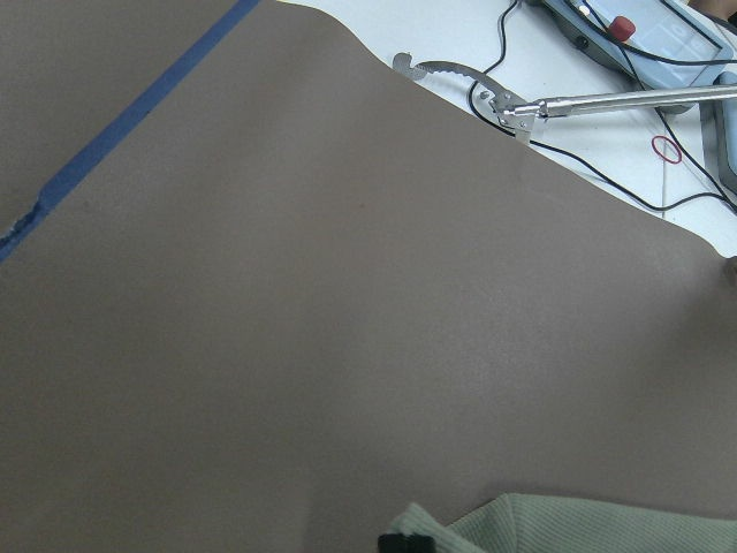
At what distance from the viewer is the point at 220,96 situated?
0.288 m

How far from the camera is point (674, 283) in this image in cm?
34.2

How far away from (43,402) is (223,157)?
13.9 cm

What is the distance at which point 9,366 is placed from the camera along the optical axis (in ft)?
0.631

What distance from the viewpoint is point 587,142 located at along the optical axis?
57.5 cm

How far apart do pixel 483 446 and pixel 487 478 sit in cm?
1.4

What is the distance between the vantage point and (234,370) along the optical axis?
0.220 meters

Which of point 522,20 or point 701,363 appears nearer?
point 701,363

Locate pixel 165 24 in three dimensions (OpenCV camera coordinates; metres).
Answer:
(-0.114, -0.143, 0.300)

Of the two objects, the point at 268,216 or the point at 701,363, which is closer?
the point at 268,216

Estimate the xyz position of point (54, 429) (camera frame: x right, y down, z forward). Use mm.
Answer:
(-111, 53, 188)

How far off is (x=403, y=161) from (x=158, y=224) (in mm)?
142

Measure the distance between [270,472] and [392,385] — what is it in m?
0.065

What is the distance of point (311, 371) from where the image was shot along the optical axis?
0.757 ft

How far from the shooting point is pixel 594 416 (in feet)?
0.887

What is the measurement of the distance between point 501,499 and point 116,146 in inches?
9.32

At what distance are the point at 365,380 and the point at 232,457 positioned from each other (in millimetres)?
65

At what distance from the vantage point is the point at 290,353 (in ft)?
0.760

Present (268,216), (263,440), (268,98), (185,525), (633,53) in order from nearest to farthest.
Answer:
(185,525) < (263,440) < (268,216) < (268,98) < (633,53)

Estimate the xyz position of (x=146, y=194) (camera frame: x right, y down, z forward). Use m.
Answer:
(-0.102, -0.039, 0.245)

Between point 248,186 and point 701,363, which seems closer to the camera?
point 248,186

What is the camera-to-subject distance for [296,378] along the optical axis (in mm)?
227

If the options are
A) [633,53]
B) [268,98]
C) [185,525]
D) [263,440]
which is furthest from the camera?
[633,53]
